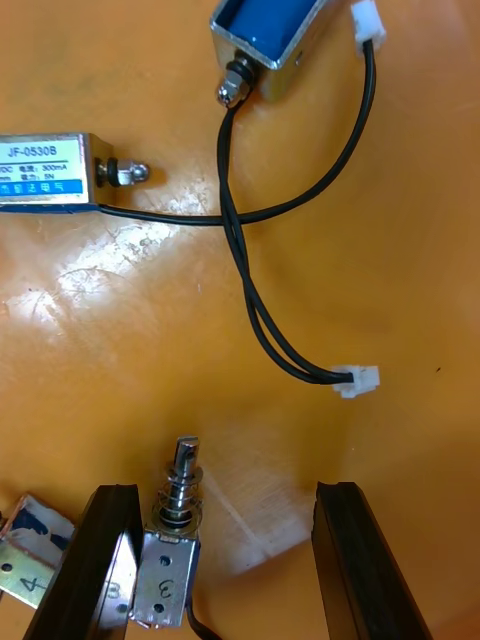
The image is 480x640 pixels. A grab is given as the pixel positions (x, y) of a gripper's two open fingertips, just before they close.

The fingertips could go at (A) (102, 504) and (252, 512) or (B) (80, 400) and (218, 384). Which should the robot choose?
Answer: A

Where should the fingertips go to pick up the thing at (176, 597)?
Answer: [[109, 507], [243, 523]]

